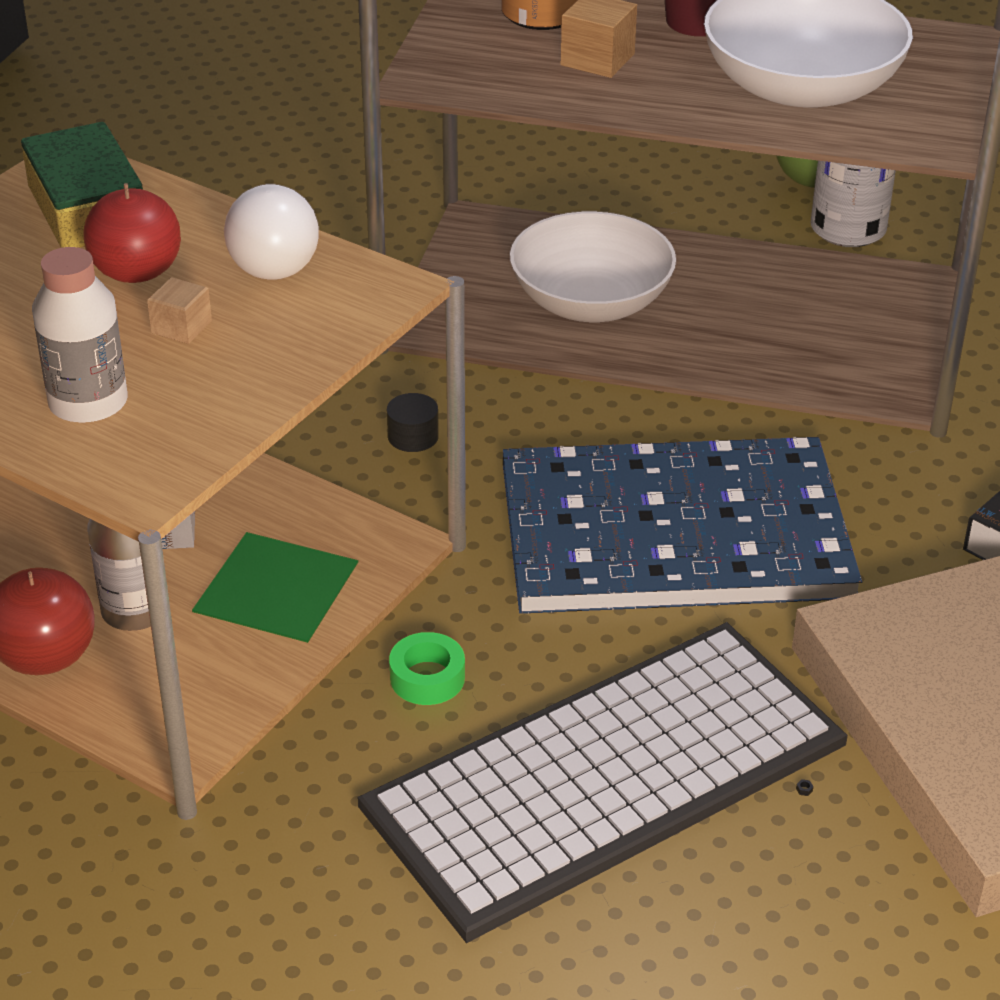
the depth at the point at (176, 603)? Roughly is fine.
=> About 148 centimetres
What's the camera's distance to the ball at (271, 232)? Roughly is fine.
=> About 134 centimetres
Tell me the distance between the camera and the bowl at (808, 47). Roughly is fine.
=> About 163 centimetres
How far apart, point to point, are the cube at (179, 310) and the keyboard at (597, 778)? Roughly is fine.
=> About 40 centimetres
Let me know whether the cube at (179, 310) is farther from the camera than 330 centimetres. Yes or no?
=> No
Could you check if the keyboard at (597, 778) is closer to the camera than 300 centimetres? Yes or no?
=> Yes
